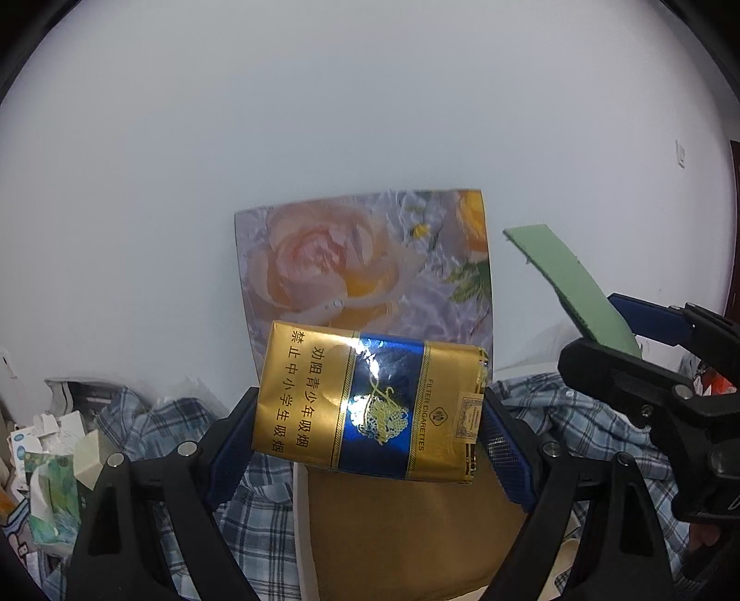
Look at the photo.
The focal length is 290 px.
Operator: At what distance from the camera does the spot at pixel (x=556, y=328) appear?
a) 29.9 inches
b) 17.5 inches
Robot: b)
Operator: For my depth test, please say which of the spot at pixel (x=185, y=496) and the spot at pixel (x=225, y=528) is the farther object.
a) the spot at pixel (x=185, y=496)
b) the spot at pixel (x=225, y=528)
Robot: b)
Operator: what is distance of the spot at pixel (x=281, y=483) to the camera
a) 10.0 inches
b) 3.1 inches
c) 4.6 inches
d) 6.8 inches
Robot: a)
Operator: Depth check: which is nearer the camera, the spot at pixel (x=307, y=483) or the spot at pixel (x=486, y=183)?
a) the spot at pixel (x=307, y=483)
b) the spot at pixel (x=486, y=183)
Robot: a)
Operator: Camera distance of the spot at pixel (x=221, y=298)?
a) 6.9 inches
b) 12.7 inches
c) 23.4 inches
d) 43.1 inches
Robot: b)
